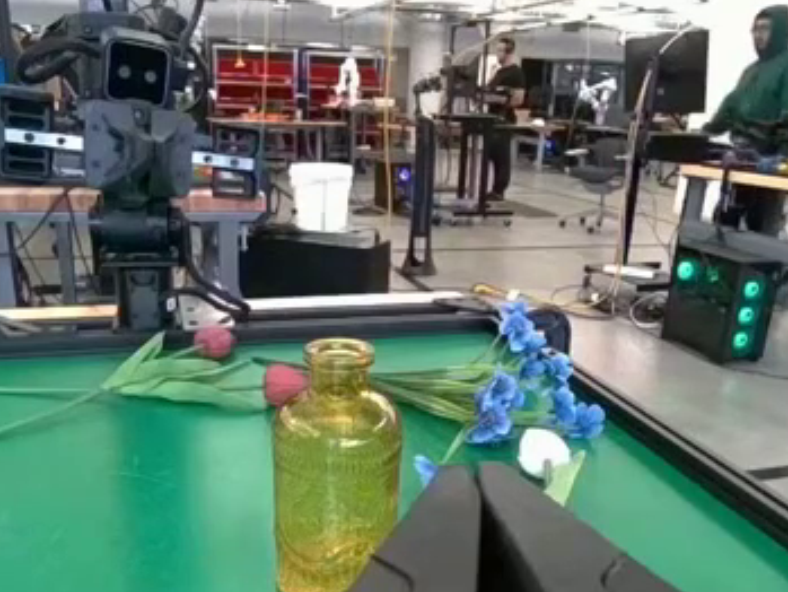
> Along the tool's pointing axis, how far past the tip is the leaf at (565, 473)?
around 34.0 centimetres
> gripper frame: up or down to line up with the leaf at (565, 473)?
down
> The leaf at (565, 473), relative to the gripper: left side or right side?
right
